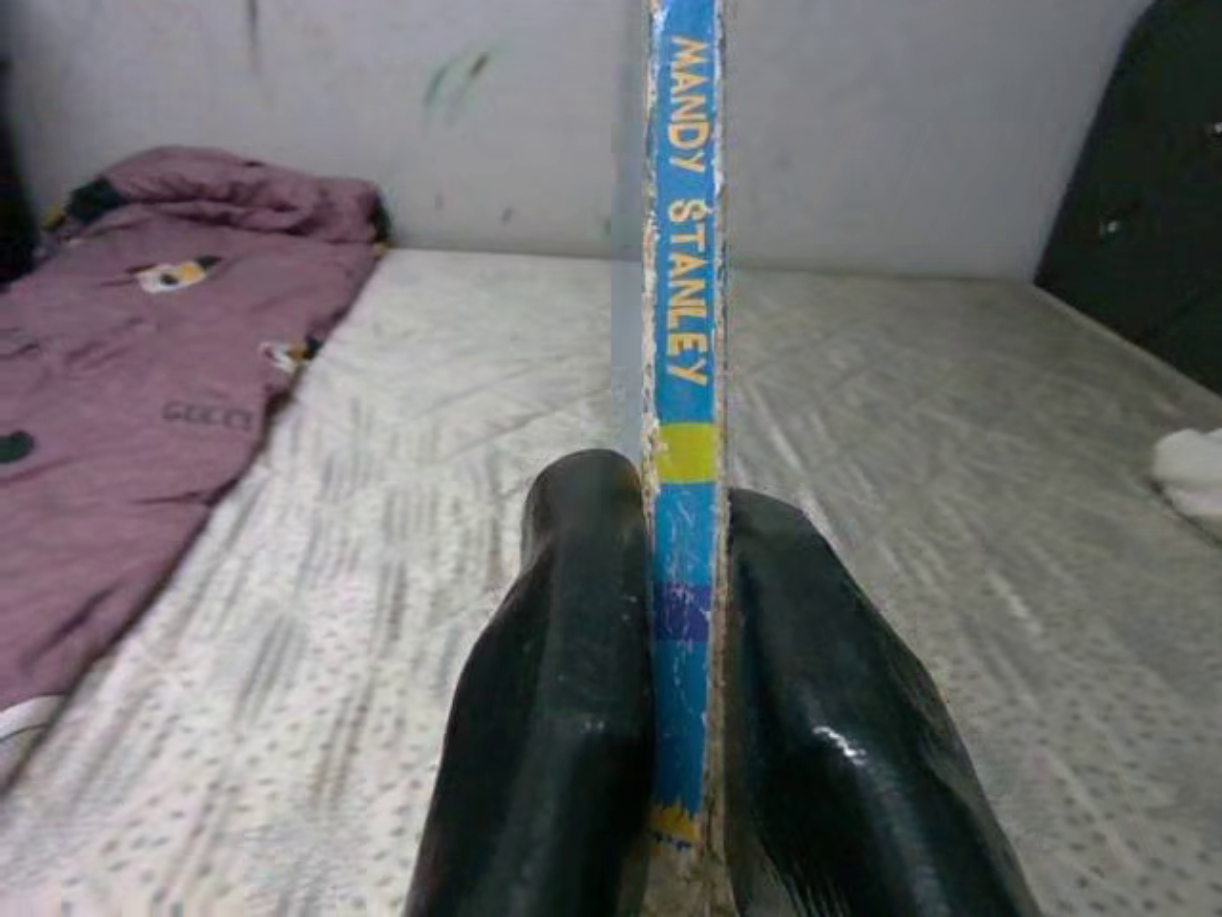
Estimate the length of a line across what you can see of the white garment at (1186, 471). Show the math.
True span ≈ 9.7 cm
Edge pixels: (1186, 430), (1186, 516)
Span in the image = 516 - 430 = 86 px
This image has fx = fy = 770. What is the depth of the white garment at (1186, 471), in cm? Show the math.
Depth = focal length * true span / span in the image = 770 * 9.7 / 86 = 86.8 cm
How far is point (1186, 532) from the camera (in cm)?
82.1
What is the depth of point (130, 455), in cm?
73.9
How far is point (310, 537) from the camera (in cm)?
68.0
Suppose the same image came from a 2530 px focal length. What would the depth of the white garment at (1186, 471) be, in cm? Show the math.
Depth = focal length * true span / span in the image = 2530 * 9.7 / 86 = 285.4 cm
